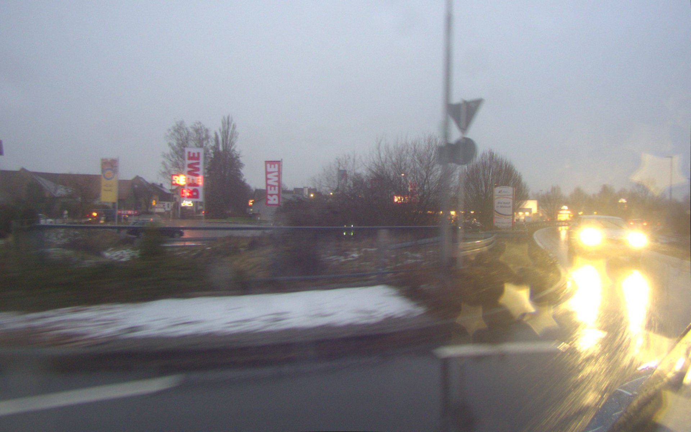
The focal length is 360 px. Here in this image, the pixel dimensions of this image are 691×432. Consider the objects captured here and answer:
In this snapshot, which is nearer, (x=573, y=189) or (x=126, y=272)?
(x=126, y=272)

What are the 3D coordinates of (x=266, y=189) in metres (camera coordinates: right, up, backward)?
(-6.67, 1.96, -32.19)

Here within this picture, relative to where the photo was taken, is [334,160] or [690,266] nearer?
[690,266]

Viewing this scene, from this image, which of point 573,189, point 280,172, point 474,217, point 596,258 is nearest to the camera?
point 596,258

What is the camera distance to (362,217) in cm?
2297

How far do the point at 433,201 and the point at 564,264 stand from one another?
10665 mm

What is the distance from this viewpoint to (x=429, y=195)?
68.4 ft

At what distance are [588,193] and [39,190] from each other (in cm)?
10613

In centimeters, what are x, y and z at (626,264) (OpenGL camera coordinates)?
(970, -171, -1215)

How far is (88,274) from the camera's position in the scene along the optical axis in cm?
567

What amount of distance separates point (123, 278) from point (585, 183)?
270 ft

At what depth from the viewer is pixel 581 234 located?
13529mm

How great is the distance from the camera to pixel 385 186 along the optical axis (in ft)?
70.3

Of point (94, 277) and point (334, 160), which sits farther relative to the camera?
point (334, 160)

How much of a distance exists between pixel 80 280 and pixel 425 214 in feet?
50.8

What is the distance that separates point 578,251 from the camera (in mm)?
13332

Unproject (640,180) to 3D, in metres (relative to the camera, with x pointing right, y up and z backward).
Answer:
(15.80, 1.60, -18.87)

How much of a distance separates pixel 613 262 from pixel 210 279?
51.9ft

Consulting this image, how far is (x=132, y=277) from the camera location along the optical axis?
573 centimetres

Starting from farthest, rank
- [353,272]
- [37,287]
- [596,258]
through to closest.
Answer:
1. [596,258]
2. [353,272]
3. [37,287]

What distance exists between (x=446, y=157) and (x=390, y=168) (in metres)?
14.1

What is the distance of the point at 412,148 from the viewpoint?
67.2 ft

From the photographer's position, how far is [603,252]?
41.4 ft
